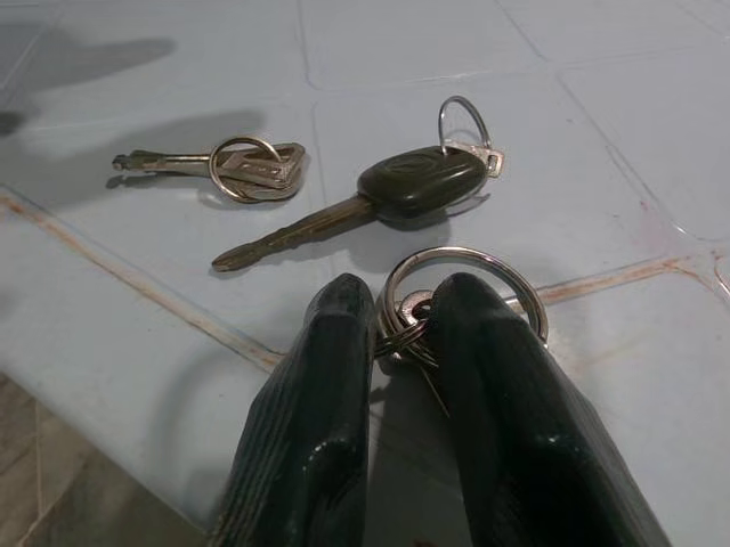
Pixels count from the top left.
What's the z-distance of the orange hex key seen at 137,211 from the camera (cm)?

There isn't an orange hex key in this view.

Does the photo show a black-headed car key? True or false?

True.

